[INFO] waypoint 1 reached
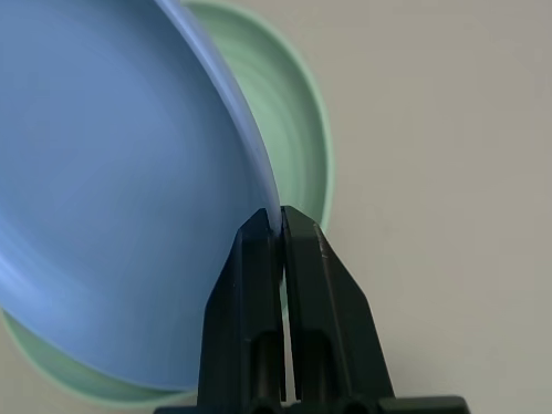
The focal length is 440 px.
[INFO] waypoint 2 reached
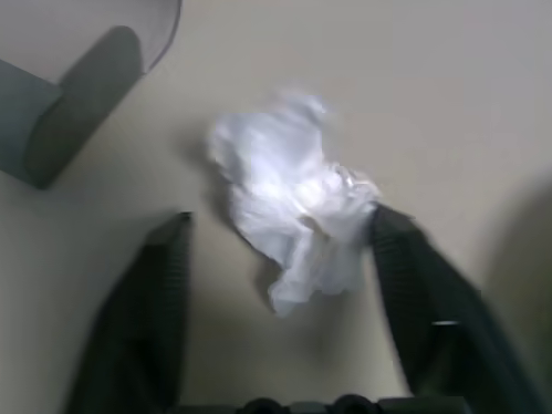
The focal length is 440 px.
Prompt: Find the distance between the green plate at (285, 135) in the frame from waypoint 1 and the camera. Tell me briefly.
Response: It's 21.7 centimeters away.

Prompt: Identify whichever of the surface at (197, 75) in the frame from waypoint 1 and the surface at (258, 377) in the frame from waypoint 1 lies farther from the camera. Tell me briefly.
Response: I'd go with the surface at (197, 75) in the frame from waypoint 1.

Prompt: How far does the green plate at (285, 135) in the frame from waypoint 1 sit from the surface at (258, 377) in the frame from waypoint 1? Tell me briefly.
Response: Approximately 15.2 centimeters.

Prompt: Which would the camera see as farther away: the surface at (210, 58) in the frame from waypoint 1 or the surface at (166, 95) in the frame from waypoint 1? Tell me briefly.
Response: The surface at (166, 95) in the frame from waypoint 1 is further away.

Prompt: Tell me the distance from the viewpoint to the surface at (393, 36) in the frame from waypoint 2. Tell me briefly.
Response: Its depth is about 18.5 centimeters.

